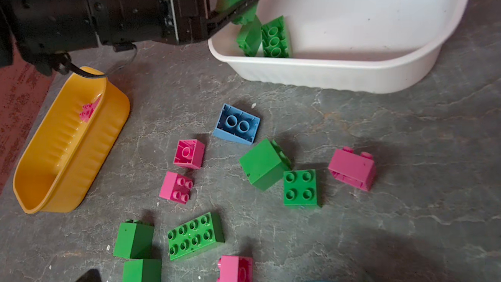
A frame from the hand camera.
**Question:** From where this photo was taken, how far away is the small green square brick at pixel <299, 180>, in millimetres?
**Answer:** 249mm

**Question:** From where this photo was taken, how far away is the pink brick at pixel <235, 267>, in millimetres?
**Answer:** 241mm

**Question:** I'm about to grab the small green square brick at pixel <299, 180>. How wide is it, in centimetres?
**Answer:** 3.0cm

